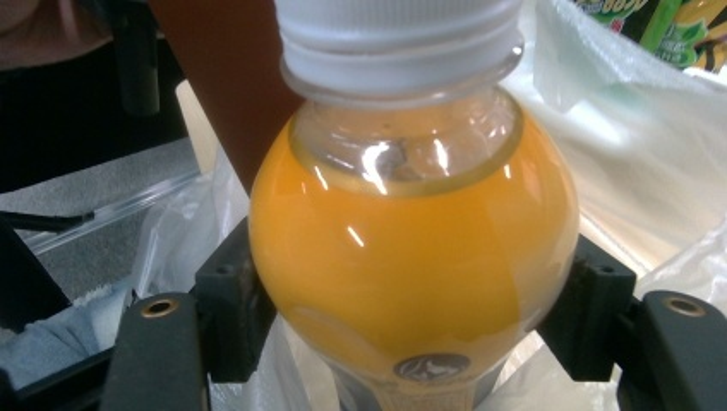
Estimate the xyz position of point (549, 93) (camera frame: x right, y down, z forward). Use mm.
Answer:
(91, -55, 180)

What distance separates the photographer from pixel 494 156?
61 mm

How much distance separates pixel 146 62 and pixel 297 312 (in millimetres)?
249

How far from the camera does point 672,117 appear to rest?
0.224 metres

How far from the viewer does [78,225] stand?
50.17 inches

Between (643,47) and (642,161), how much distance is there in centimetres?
9.5

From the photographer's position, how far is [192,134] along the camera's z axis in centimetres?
37.8

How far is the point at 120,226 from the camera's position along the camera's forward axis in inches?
49.20

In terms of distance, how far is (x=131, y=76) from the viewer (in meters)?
0.246

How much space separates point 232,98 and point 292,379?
15.9 cm

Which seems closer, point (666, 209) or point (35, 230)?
point (666, 209)

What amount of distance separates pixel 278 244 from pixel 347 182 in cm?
1.7

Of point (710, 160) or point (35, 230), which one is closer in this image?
point (710, 160)

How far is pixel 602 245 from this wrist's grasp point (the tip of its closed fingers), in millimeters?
185

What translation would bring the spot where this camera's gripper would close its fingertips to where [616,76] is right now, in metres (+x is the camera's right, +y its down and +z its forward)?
(0.090, -0.057, 0.032)

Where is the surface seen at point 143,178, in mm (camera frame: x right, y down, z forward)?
(-816, -100, 1379)

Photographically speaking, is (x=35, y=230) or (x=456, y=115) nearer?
(x=456, y=115)

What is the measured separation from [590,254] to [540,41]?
14.2 centimetres

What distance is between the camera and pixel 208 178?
23.9 cm

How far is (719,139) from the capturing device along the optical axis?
22.4 centimetres

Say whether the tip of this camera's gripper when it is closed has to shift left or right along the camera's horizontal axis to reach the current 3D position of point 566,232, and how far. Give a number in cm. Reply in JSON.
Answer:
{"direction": "right", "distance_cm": 2.8}

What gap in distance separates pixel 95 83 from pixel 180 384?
138.4cm

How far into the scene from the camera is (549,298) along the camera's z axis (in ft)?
0.224

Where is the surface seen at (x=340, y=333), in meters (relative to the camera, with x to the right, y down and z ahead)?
(-0.004, 0.022, 0.063)

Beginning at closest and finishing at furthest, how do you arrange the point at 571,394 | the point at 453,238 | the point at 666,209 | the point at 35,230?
the point at 453,238 < the point at 571,394 < the point at 666,209 < the point at 35,230

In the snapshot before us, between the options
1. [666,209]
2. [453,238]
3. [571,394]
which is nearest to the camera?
[453,238]

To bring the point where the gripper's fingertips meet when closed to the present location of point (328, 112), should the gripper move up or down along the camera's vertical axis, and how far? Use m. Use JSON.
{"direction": "up", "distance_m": 0.022}
